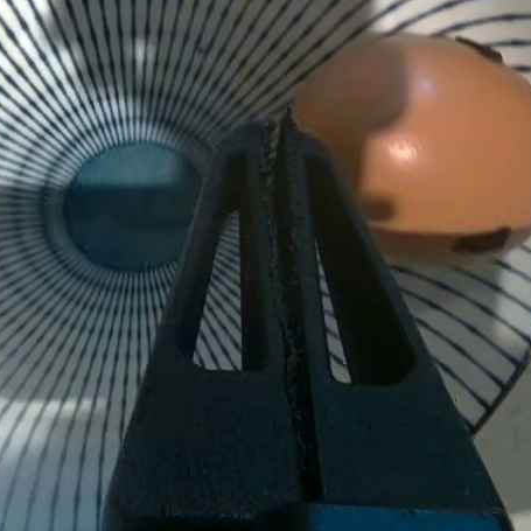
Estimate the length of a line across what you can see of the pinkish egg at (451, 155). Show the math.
Physical size ≈ 4.9 cm
Opposite edges: (367, 40), (515, 242)
Apparent size = √((515 − 367)² + (242 − 40)²) = 250 px
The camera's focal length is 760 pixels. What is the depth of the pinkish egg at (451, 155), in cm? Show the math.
Distance = focal length × physical size / apparent size = 760 × 4.9 / 250 = 14.9 cm
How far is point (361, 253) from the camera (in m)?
0.10
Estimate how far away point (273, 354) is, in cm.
8.9
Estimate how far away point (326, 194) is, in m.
0.11
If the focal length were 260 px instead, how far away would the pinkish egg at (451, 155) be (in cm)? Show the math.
Distance = focal length × physical size / apparent size = 260 × 4.9 / 250 = 5.1 cm
